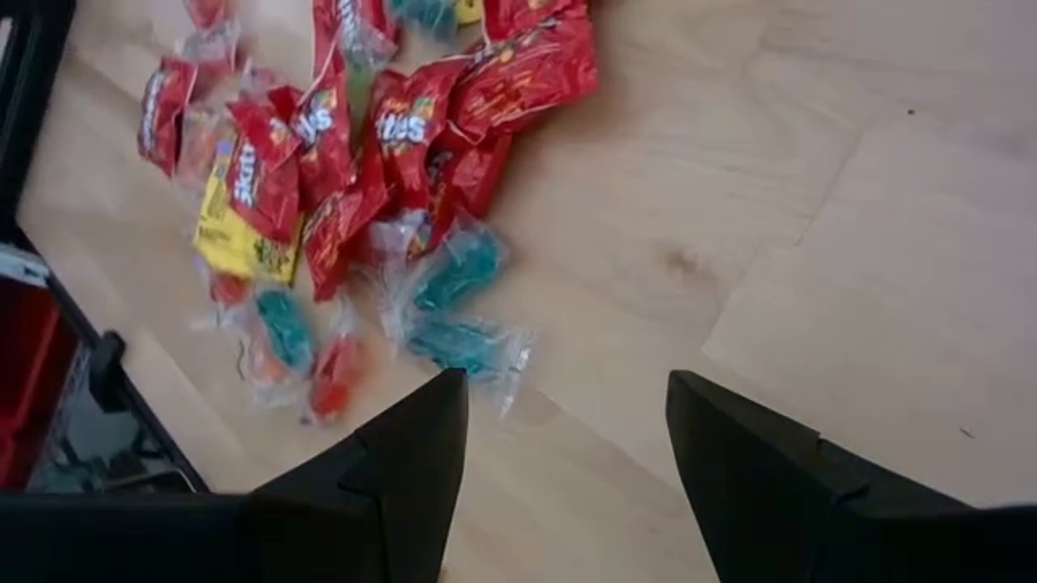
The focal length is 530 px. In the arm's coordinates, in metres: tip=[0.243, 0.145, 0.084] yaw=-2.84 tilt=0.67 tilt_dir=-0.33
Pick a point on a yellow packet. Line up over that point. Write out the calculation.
Yellow packet: pixel (238, 251)
Going straight down, the gripper lands at: (691, 351)
Gap right in the picture ≈ -0.256 m
Gap up in the picture ≈ 0.047 m
Picture right, in the arm's axes = (cos(yaw), sin(yaw)) = (cos(-2.84), sin(-2.84)) = (-0.955, -0.297)
Picture up, in the arm's axes = (-sin(yaw), cos(yaw)) = (0.297, -0.955)
Move = gap right × picture right + gap up × picture up = -0.256 × (-0.955, -0.297) + 0.047 × (0.297, -0.955) = (0.258, 0.031) m
Goal = tip + move = (0.243, 0.145) + (0.258, 0.031) = (0.501, 0.176) m
Length of the move = √(0.258² + 0.031²) = 0.260 m
Already lined up (within 0.02 m)? 0.260 ≥ 0.02, so no
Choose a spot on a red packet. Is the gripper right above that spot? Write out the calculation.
Red packet: pixel (170, 83)
Going straight down, the gripper lands at: (691, 351)
Gap right in the picture ≈ -0.350 m
Gap up in the picture ≈ 0.170 m
Picture right, in the arm's axes = (cos(yaw), sin(yaw)) = (cos(-2.84), sin(-2.84)) = (-0.955, -0.297)
Picture up, in the arm's axes = (-sin(yaw), cos(yaw)) = (0.297, -0.955)
Move = gap right × picture right + gap up × picture up = -0.350 × (-0.955, -0.297) + 0.170 × (0.297, -0.955) = (0.385, -0.058) m
Goal = tip + move = (0.243, 0.145) + (0.385, -0.058) = (0.628, 0.087) m
Length of the move = √(0.385² + (-0.058)²) = 0.389 m
Lined up (within 0.02 m)? 0.389 ≥ 0.02, so no
